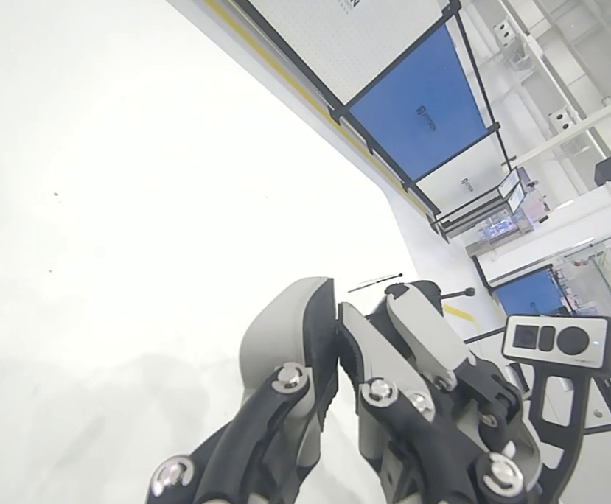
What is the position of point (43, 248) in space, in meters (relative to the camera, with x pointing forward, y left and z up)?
(0.191, 0.137, 0.000)

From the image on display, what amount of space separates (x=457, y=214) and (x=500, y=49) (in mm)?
3124

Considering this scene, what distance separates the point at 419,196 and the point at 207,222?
3638mm

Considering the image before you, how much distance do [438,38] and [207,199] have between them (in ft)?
8.66

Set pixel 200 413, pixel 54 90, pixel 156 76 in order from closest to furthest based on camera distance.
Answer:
1. pixel 200 413
2. pixel 54 90
3. pixel 156 76

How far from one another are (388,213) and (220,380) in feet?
1.85

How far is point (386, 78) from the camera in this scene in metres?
2.55

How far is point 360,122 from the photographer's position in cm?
284.4

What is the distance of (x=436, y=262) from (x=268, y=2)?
2398 millimetres

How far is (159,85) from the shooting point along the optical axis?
0.34 m

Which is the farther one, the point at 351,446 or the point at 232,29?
the point at 232,29

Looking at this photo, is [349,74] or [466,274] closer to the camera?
[349,74]

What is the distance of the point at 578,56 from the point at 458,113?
12.788ft

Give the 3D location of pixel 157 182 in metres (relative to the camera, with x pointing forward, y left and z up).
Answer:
(0.276, 0.112, 0.050)

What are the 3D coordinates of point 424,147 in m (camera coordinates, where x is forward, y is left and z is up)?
(3.065, -1.088, 0.931)

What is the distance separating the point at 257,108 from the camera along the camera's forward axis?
462 millimetres

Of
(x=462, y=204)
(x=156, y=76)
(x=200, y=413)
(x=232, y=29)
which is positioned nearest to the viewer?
(x=200, y=413)

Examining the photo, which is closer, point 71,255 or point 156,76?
point 71,255

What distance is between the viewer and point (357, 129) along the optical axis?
2907mm

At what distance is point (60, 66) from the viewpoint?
26.6 centimetres

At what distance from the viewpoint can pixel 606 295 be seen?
4.23m

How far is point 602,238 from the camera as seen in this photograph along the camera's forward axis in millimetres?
3336

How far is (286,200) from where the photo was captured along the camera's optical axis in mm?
412
